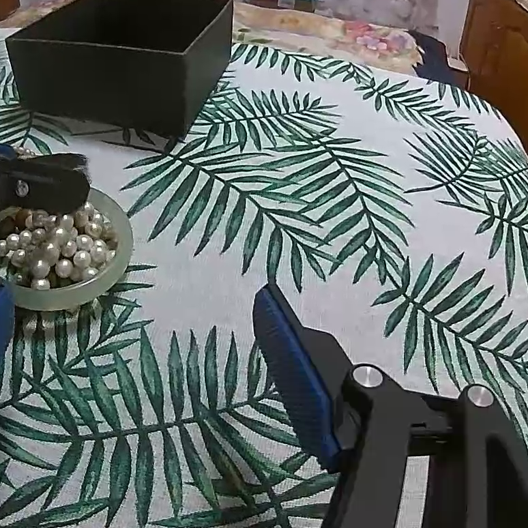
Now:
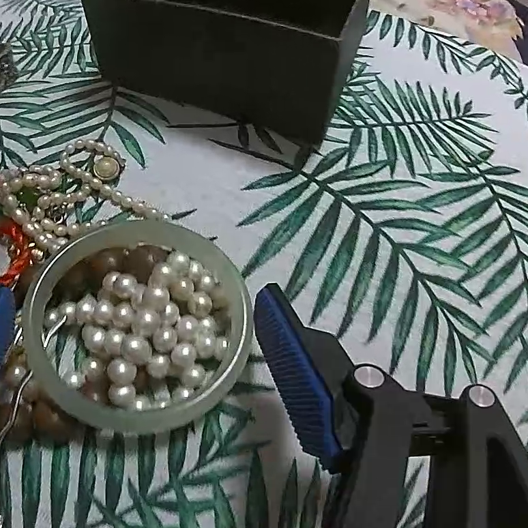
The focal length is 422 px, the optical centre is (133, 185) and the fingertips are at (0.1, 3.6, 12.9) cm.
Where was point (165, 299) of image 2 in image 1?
[69, 227]
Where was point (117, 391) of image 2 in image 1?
[36, 282]
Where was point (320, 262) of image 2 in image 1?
[182, 207]
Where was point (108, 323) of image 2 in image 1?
[29, 243]
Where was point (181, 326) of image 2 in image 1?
[79, 240]
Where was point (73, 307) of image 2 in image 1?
[4, 241]
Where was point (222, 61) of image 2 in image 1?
[106, 82]
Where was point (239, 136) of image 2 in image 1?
[123, 136]
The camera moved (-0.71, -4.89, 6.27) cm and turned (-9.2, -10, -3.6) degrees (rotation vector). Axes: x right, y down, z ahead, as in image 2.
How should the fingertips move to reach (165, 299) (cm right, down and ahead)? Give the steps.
Match in image 1: (69, 227)
Lens distortion: small
Corrected for the turn = (69, 227) rotated by (9.2, 10, 3.6) degrees = (143, 157)
Shift in y = 157 - 299 = -142 px
Pixels from centre = 157 - 185 = -28 px
Depth = (focal length * move down - pixels from centre * move ahead) / shift = (422 * (-4.89) - (-28) * 6.27) / (-142) = (-2063.58 - (-175.56)) / (-142) = -1888.02 / (-142) = 13.3 cm
Right of the camera = (x - centre x) * depth / focal length = (165 - 133) * 13.3 / 422 = 1.0 cm
Down from the camera = (y - centre y) * depth / focal length = (299 - 185) * 13.3 / 422 = 3.6 cm
Offset = (right, down, depth) - fingertips = (1.0, 3.6, 13.3) - (0.1, 3.6, 12.9) = (0.9, 0.0, 0.4) cm
Between the fingers? yes
